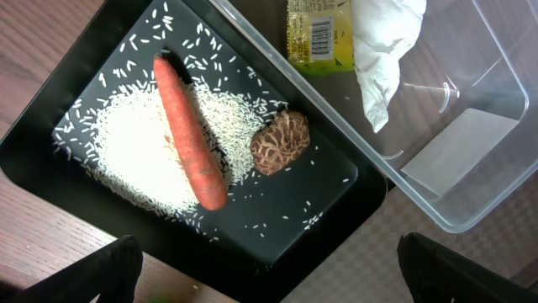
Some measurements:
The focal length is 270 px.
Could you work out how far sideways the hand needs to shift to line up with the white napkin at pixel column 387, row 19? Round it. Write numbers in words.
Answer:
Nine centimetres to the right.
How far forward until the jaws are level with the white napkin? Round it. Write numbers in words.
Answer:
Seventeen centimetres.
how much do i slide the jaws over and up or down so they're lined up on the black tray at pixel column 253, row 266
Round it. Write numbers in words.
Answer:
Two centimetres to the left / eighteen centimetres down.
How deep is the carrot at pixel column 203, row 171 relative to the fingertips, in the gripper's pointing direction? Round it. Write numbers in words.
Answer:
Thirteen centimetres.
